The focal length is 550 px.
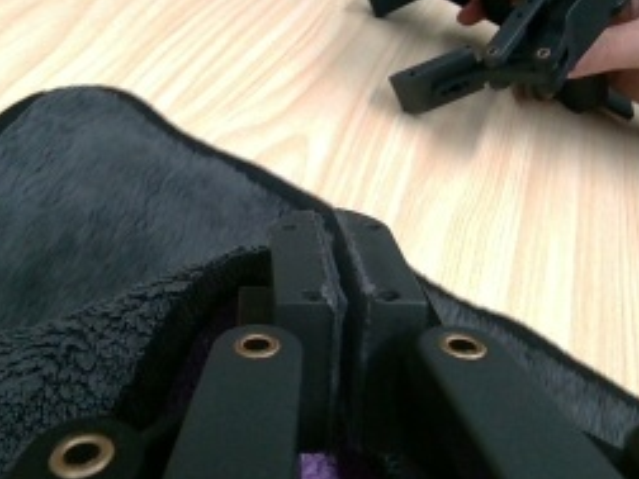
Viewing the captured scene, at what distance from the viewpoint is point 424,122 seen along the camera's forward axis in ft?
0.926

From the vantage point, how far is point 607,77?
1.098ft

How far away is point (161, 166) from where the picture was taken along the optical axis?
0.195m

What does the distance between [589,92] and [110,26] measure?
0.269 meters

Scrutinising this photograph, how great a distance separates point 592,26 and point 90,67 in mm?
221

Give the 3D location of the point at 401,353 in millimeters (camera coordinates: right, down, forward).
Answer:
(11, 16, 80)

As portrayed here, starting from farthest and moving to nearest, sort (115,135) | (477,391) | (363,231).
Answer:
(115,135) > (363,231) > (477,391)

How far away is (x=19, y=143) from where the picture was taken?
0.591 ft

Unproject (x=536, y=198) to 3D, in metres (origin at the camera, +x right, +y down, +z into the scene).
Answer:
(0.104, -0.020, 0.273)

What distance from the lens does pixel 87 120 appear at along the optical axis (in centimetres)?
19.6

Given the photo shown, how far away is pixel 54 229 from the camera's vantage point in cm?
16.5

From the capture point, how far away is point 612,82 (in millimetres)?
338

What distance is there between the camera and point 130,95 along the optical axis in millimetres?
212

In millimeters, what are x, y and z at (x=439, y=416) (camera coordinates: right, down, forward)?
(14, 20, 66)

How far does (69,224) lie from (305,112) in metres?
0.126

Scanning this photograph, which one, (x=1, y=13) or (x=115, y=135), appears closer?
(x=115, y=135)

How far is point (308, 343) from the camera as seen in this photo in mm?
79

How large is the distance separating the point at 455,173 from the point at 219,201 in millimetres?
123

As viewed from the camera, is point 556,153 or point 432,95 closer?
point 432,95

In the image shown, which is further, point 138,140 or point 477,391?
point 138,140

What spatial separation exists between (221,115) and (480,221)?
12.2 centimetres

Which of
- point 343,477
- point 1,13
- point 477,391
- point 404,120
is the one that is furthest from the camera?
point 404,120

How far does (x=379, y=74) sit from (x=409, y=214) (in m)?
0.101
